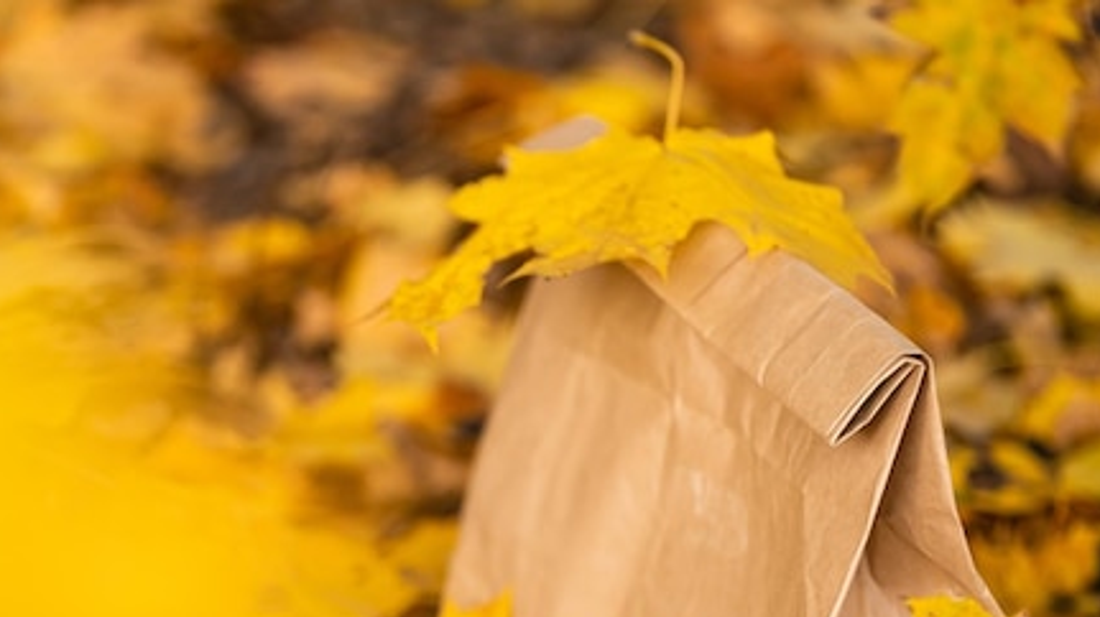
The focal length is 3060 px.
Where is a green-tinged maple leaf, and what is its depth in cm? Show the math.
Pixel: (634, 212)
Edges: (394, 294), (838, 192)
Span in pixels = sqrt((838 - 394)^2 + (294 - 192)^2) = 456 px
True span: about 14.1 cm
Depth = focal length * true span / span in pixels = 3060 * 14.1 / 456 = 94.6 cm
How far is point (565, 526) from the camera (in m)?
1.02
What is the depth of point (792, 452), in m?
0.90
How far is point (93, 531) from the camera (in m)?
1.28
